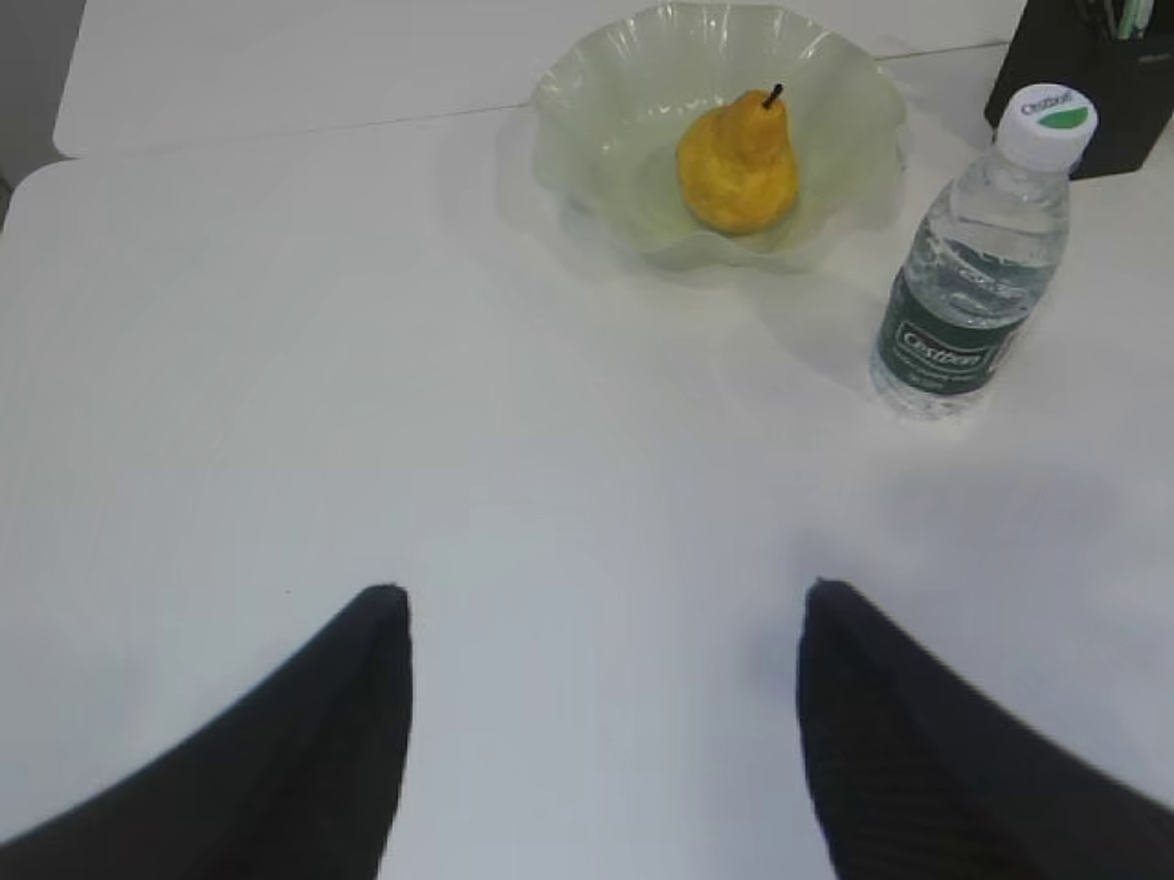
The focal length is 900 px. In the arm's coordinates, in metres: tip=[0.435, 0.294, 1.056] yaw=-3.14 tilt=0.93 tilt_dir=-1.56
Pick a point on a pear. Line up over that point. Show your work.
Pear: pixel (738, 162)
Going straight down, the gripper lands at: (605, 875)
Gap right in the picture ≈ 0.074 m
Gap up in the picture ≈ 0.344 m
Picture right, in the arm's axes = (cos(yaw), sin(yaw)) = (cos(-3.14), sin(-3.14)) = (-1.000, -0.002)
Picture up, in the arm's axes = (-sin(yaw), cos(yaw)) = (0.002, -1.000)
Move = gap right × picture right + gap up × picture up = 0.074 × (-1.000, -0.002) + 0.344 × (0.002, -1.000) = (-0.073, -0.344) m
New position = tip + move = (0.435, 0.294) + (-0.073, -0.344) = (0.362, -0.050) m
Distance to move = √((-0.073)² + (-0.344)²) = 0.352 m
Lined up before the move (within 0.02 m)? 0.352 ≥ 0.02, so no
